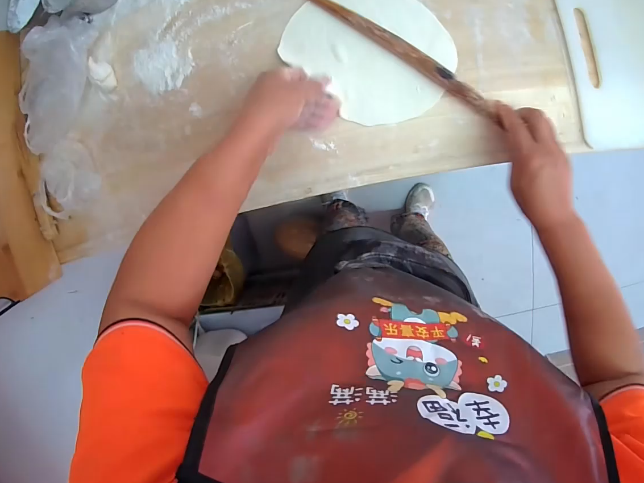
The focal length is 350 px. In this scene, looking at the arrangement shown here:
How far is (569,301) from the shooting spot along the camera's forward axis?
0.317 m

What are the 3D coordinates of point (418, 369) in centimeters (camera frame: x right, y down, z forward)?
(7.1, 9.6, 24.3)

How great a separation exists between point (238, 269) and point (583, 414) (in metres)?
1.133

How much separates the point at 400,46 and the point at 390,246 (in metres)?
0.279

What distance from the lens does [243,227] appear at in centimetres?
136.3

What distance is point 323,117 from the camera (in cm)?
41.7

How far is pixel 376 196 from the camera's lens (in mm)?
1184

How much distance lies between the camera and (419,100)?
1.315 feet

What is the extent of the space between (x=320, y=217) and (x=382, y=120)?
0.729 metres

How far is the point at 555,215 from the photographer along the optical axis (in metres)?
0.315

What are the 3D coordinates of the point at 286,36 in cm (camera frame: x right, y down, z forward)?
(-5.4, -27.0, 40.2)

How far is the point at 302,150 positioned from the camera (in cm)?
44.8

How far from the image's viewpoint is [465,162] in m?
0.428

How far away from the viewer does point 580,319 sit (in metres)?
0.302

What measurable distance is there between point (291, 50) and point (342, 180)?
0.617ft

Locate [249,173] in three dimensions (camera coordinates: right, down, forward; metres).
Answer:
(-0.075, -0.070, 0.347)

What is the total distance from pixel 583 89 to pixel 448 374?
41.6 cm

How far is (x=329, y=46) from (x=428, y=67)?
0.421ft
